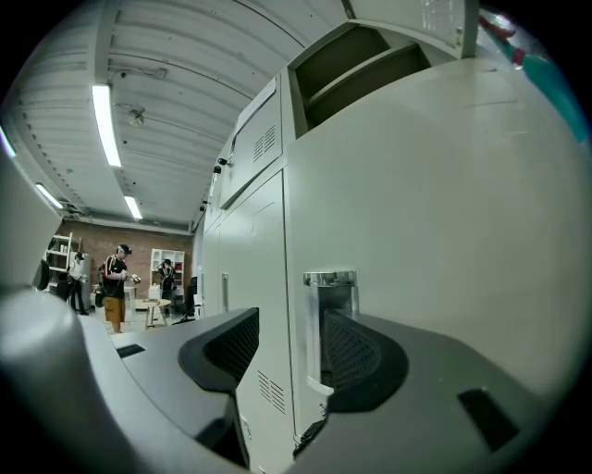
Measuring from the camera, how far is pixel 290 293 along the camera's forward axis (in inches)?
5.97

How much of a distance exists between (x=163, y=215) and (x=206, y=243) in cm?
440.0

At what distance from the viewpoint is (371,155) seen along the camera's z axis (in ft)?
0.33

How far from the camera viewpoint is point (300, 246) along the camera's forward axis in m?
0.15

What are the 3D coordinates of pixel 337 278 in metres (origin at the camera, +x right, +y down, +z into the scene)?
(0.035, 0.028, 0.104)

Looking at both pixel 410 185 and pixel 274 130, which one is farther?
pixel 274 130

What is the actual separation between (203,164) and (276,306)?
8.425 feet

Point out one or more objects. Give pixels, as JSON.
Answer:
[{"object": "handle", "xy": [314, 335]}]

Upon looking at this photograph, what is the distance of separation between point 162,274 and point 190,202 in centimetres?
201.3

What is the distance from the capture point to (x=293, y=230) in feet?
0.52

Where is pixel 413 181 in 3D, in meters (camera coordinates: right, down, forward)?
(0.086, -0.043, 0.076)

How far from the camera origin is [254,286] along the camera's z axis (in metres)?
0.21

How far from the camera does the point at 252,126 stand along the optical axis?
31.1 cm

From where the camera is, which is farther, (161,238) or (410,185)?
(161,238)

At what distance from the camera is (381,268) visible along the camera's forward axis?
8.9cm

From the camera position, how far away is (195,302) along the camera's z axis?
1.53m

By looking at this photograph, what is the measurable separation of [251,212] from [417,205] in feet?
0.77

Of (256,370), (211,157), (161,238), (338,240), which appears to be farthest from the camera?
(161,238)
